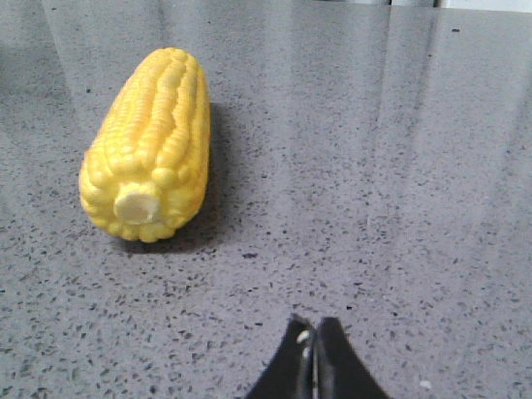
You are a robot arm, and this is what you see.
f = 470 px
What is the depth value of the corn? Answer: Approximately 180 mm
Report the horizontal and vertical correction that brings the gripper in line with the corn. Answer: Left by 63 mm; up by 28 mm
